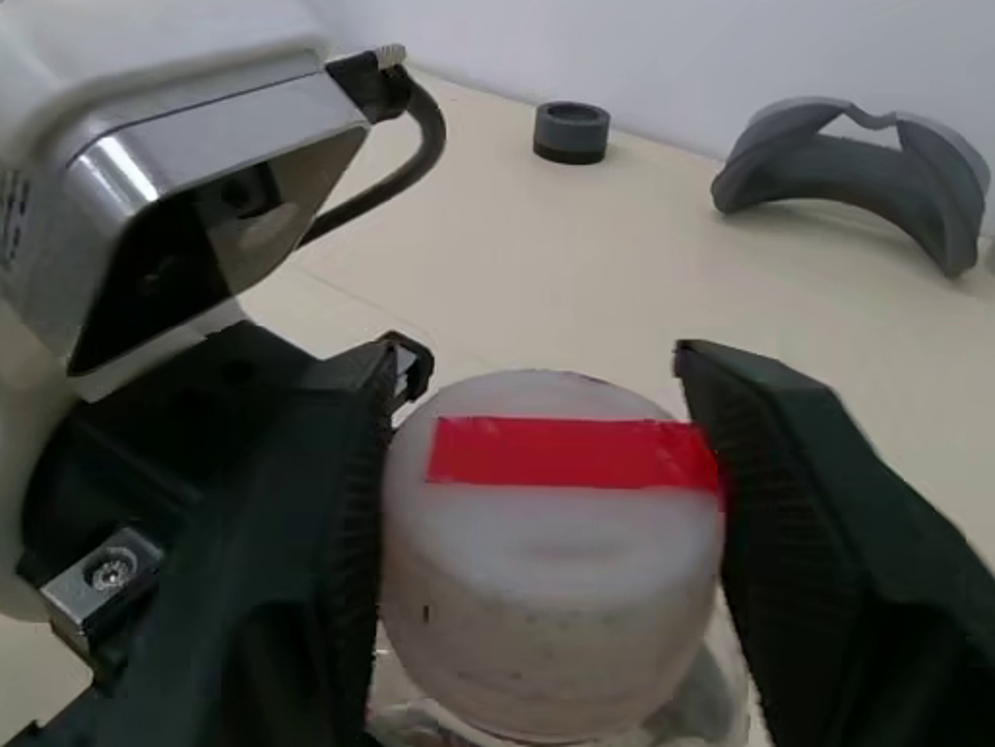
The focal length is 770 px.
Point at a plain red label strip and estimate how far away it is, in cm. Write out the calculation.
Pixel: (480, 451)
Edges: (434, 447), (715, 458)
Apparent size = √((715 - 434)² + (458 - 447)²) = 281 px
True size ≈ 3.1 cm
Distance from the camera = focal length × true size / apparent size = 770 × 3.1 / 281 = 8.5 cm
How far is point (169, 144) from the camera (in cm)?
8.3
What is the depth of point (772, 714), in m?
0.074
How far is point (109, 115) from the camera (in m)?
0.081
